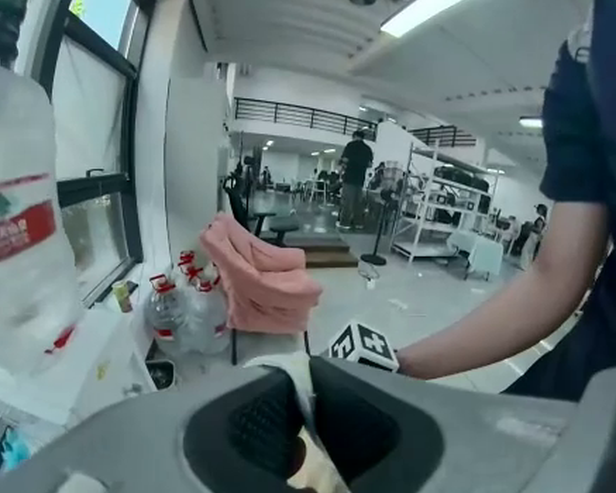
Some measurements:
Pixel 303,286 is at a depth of 117.5 centimetres.
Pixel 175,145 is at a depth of 139.6 centimetres.
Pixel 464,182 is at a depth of 346.9 centimetres.
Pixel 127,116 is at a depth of 114.8 centimetres.
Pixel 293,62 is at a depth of 246.6 centimetres.
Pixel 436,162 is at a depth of 327.0 centimetres.
